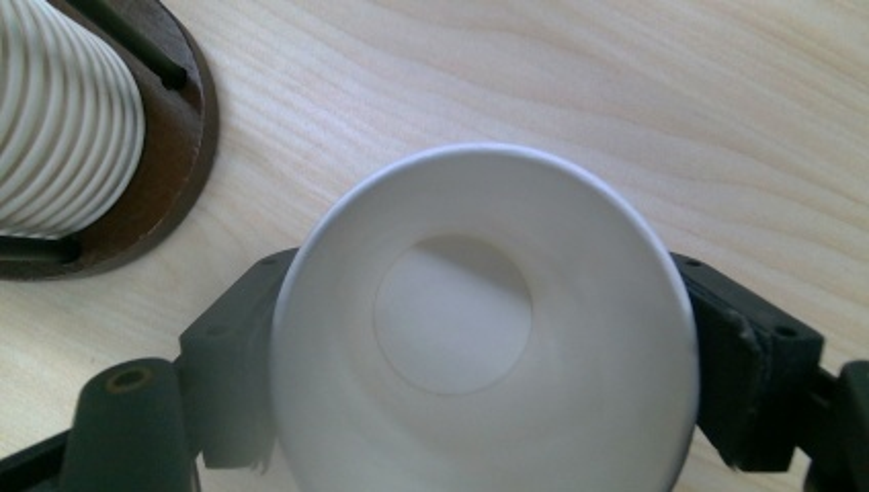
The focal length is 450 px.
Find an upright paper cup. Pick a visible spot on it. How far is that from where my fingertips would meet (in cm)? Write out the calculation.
Where the fingertips would meet: at (469, 271), depth ≈ 11.2 cm
Upright paper cup: at (482, 339), depth ≈ 14.3 cm
Forward = object depth - fingertip depth = 14.3 - 11.2 = 3.1 cm
Right of the fingertips ≈ 0.7 cm
Down from the fingertips ≈ 2.4 cm
Distance = √(forward² + right² + down²) = √(3.1² + 0.7² + 2.4²) = 4.0 cm
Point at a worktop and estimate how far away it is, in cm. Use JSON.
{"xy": [654, 124], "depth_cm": 15.7}
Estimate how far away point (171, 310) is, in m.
0.15
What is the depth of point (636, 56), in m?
0.16
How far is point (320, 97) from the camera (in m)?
0.15
